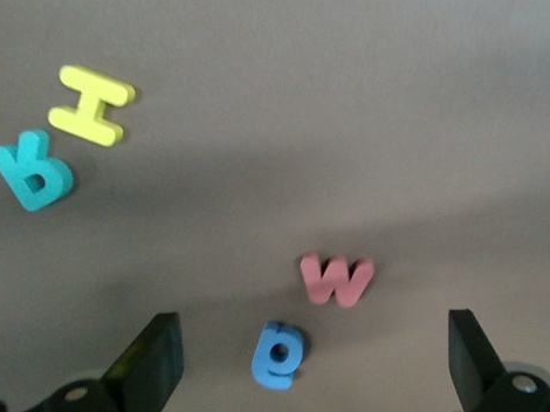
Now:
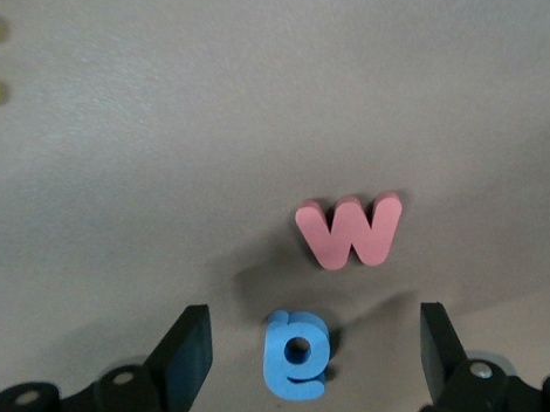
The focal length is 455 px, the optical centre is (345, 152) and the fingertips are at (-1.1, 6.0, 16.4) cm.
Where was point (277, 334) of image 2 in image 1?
[269, 337]
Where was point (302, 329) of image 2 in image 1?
[286, 338]
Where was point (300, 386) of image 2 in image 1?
[275, 378]
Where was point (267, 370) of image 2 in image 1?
[255, 361]
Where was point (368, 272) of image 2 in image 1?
[340, 310]
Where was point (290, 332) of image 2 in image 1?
[278, 339]
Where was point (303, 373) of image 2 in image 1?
[279, 370]
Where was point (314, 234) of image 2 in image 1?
[310, 275]
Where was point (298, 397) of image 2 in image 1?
[272, 386]
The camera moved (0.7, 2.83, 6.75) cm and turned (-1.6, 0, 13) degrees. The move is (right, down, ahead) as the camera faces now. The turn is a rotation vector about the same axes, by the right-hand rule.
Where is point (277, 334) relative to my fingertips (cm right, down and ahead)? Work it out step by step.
Same point in image 1: (269, 337)
Lens distortion: small
With the camera's turn undone = (269, 337) rotated by (1.6, 0, -13) degrees = (312, 335)
Parallax in x = 312 - 277 = 35 px
Pixels from centre = 312 - 345 = -33 px
Depth = (focal length · move right - pixels from centre · move ahead) / parallax = (455 · 0.7 - (-33) · 6.75) / 35 = (318.5 - (-222.75)) / 35 = 541.25 / 35 = 15.5 cm
Right of the camera = (x - centre x) · depth / focal length = (277 - 345) · 15.5 / 455 = -2.3 cm
Down from the camera = (y - centre y) · depth / focal length = (334 - 152) · 15.5 / 455 = 6.2 cm
Offset = (right, down, depth) - fingertips = (-2.3, 6.2, 15.5) - (-1.1, 6.0, 16.4) = (-1.2, 0.2, -0.9) cm
Is that point where the fingertips would close? yes
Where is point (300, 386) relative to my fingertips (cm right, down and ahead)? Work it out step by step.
Same point in image 1: (275, 378)
Lens distortion: small, but the shift is too small to rely on once the turn is undone
Depth ≈ 15.9 cm
Right of the camera = (x - centre x) · depth / focal length = (300 - 345) · 15.9 / 455 = -1.6 cm
Down from the camera = (y - centre y) · depth / focal length = (386 - 152) · 15.9 / 455 = 8.2 cm
Offset = (right, down, depth) - fingertips = (-1.6, 8.2, 15.9) - (-1.1, 6.0, 16.4) = (-0.5, 2.2, -0.5) cm
Is that point where the fingertips would close? no
